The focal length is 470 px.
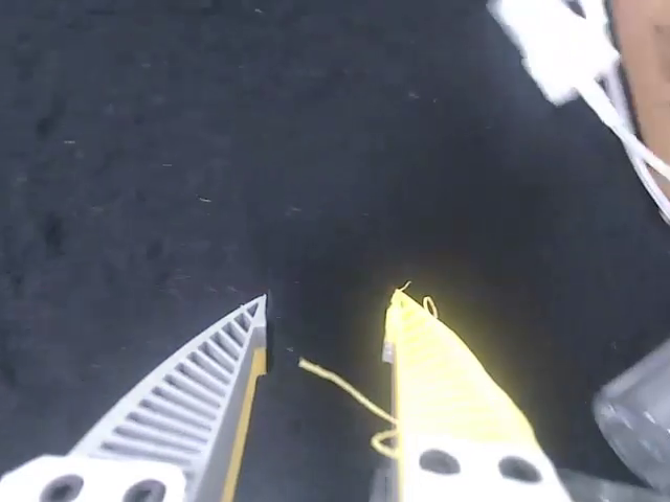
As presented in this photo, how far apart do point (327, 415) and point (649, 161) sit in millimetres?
141

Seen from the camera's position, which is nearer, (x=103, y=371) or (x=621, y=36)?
(x=103, y=371)

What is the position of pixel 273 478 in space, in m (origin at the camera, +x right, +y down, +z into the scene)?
(-0.016, 0.075, 0.153)

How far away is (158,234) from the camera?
6.23 inches

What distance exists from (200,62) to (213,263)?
7.0 cm

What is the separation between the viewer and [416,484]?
0.233 feet

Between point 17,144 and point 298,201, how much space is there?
9.4cm

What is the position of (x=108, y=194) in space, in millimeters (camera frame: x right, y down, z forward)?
(-71, -17, 158)

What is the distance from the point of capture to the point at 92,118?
6.30 inches

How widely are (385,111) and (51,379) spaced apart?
14.0 cm

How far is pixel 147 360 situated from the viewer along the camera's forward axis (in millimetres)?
154

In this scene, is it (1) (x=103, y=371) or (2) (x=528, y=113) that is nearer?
(1) (x=103, y=371)

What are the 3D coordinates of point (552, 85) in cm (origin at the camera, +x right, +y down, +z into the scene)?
(8.3, -5.8, 17.3)

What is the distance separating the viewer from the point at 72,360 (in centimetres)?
15.0

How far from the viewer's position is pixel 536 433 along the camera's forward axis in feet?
0.53

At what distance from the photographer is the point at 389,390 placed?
0.519 ft

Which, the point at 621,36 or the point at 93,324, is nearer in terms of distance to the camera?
the point at 93,324

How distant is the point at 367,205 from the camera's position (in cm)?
16.5

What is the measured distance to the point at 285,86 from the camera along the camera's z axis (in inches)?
6.56

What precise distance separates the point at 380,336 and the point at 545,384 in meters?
0.06
